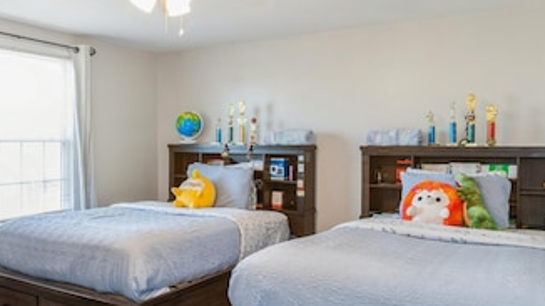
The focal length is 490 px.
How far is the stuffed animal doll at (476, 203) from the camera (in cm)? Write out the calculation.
Opposite edges: (461, 174), (487, 230)
Real span: about 40.3 cm
Apparent span = sqrt((487 - 461)^2 + (230 - 174)^2) = 62 px
Depth = focal length * real span / apparent span = 490 * 40.3 / 62 = 318.5 cm
